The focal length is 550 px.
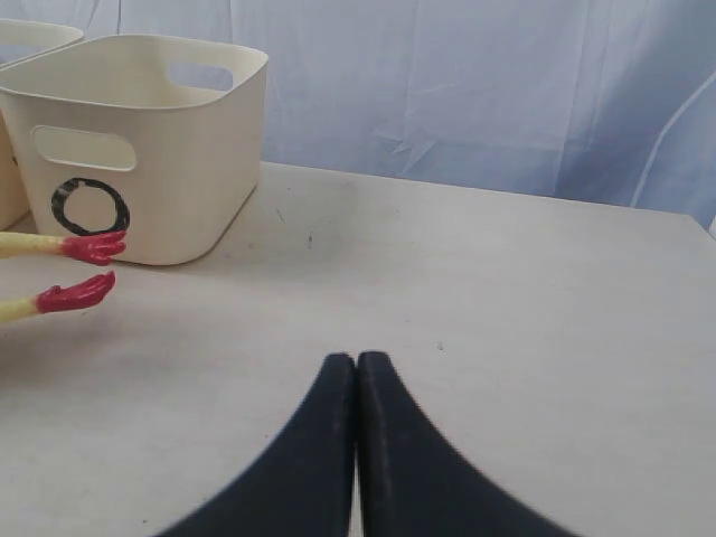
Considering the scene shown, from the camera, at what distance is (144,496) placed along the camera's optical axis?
0.298m

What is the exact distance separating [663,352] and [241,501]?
460mm

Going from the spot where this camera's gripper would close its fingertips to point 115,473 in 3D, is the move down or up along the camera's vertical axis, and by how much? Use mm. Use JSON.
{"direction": "down", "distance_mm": 95}

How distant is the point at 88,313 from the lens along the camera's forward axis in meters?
0.421

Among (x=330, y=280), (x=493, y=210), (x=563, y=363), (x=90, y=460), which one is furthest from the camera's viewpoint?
(x=493, y=210)

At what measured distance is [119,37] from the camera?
0.590m

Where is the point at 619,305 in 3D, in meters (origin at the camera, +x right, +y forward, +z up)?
(0.234, 0.494, -0.054)

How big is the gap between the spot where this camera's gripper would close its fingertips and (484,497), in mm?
56

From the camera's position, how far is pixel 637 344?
0.449m

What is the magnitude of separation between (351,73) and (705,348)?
0.527 meters

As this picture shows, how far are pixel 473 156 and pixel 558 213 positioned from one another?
6.84 inches

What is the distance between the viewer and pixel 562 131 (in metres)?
0.741

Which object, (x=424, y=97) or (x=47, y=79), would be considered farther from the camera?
(x=424, y=97)

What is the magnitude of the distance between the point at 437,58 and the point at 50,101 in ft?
1.589

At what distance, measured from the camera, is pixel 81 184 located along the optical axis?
432mm

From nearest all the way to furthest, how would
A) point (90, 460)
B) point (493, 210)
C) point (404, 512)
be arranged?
point (404, 512) < point (90, 460) < point (493, 210)

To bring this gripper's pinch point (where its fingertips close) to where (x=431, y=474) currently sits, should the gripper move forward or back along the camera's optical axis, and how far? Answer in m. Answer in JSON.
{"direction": "back", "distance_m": 0.049}

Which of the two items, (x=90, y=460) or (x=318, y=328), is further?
(x=318, y=328)

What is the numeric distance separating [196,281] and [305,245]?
0.114 meters

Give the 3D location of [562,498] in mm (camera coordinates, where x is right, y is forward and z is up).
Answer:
(119, 320, -146)

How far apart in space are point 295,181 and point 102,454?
40.2cm

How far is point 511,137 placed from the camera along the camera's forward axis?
29.77 inches

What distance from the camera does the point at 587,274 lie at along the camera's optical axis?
0.535m

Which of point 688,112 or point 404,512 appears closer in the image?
point 404,512

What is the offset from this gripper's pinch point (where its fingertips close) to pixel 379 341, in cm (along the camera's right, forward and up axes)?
(1.9, 30.2, -4.2)

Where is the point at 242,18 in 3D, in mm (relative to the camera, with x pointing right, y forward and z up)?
(-154, 751, 307)

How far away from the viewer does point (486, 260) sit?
0.543 meters
